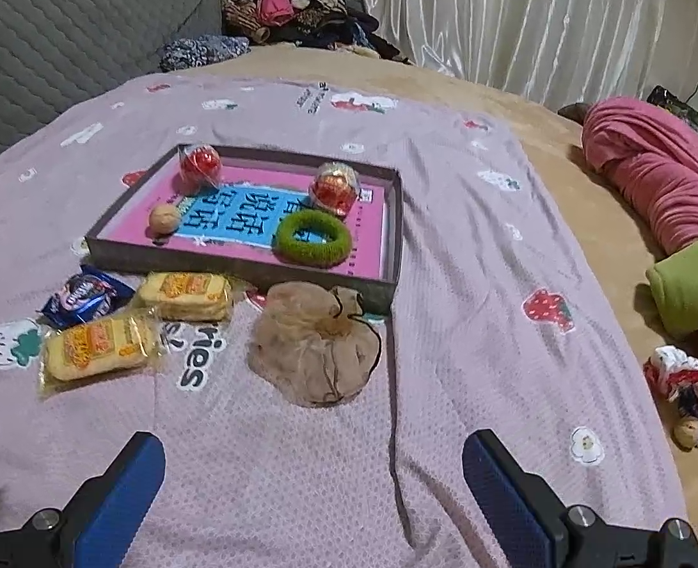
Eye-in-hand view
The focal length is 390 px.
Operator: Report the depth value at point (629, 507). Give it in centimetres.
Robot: 20.3
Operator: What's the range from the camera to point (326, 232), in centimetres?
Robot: 40.6
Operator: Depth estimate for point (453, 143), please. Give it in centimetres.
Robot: 67.5
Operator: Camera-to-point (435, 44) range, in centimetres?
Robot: 211.3
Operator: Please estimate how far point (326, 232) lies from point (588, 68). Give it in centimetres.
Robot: 288.9
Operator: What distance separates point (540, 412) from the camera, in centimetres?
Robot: 26.6
